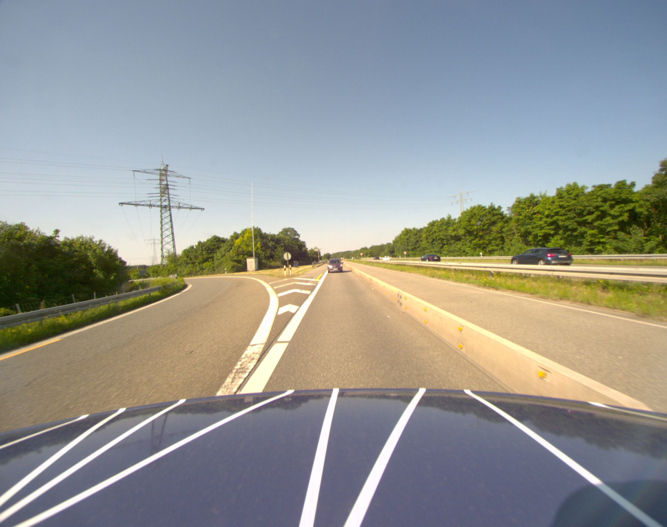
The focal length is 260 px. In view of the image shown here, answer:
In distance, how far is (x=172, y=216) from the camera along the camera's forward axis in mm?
73562

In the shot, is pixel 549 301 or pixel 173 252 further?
pixel 173 252

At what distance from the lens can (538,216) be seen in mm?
32274

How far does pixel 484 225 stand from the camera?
43829 millimetres

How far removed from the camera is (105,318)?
982 cm

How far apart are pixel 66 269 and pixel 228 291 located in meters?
14.2

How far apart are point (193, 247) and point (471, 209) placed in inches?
2474

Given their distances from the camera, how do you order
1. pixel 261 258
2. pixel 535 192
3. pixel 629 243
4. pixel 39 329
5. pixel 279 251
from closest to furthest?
pixel 39 329 → pixel 629 243 → pixel 535 192 → pixel 261 258 → pixel 279 251

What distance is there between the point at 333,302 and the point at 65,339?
7922 millimetres

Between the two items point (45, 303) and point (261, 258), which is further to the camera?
point (261, 258)

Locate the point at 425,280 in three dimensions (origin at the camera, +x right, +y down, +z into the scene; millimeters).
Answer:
(5690, 1017, 15747)

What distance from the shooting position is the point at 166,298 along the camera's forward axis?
16713 millimetres

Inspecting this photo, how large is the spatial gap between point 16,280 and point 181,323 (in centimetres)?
1167

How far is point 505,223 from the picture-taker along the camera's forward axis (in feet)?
142

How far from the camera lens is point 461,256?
44.0 meters

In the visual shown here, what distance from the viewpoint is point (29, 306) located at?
1257cm

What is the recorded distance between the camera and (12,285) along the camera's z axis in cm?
1237

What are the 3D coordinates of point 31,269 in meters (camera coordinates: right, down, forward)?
(-17.44, 0.35, 14.99)

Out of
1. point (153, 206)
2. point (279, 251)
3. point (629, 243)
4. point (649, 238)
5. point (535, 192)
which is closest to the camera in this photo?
point (629, 243)

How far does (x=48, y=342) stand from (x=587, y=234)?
3876 centimetres

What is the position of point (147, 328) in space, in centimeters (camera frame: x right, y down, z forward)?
(-556, 193, 772)

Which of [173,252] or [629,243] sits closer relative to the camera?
[629,243]

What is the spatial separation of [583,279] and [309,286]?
12216mm
